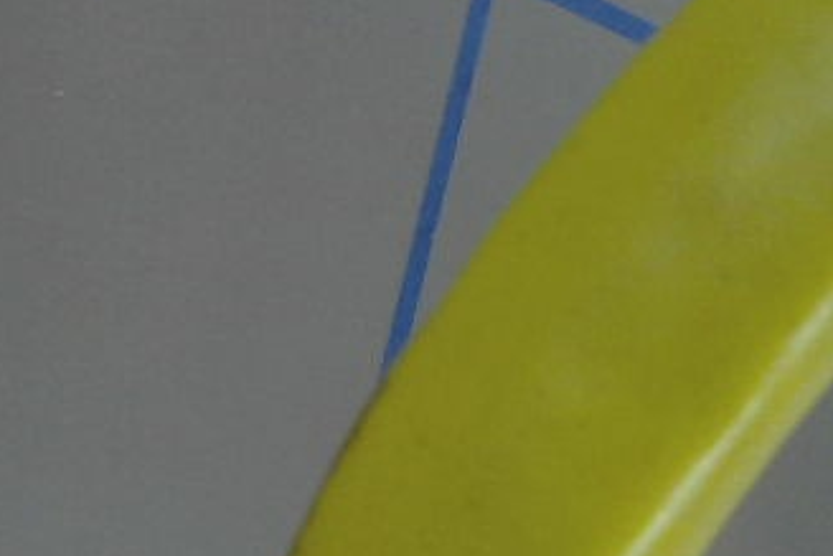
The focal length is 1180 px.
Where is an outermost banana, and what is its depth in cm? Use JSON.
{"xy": [793, 148], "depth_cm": 9.7}
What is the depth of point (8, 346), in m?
0.350
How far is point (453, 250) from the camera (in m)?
0.444
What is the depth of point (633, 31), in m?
0.480
